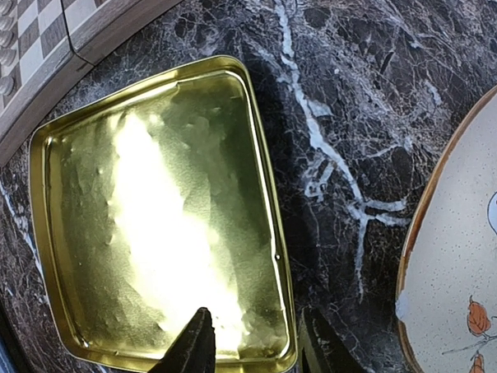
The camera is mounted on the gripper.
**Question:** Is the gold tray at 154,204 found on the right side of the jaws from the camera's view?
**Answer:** No

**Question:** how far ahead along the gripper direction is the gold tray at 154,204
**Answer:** Something like 70 millimeters.

